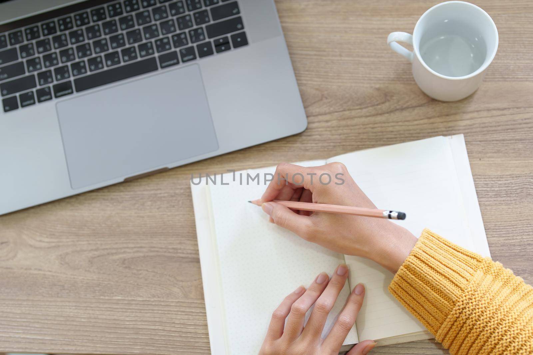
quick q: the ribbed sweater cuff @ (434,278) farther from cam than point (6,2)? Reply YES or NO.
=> NO
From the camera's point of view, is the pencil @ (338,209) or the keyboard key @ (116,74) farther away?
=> The keyboard key
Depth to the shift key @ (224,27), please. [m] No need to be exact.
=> ~0.68 m
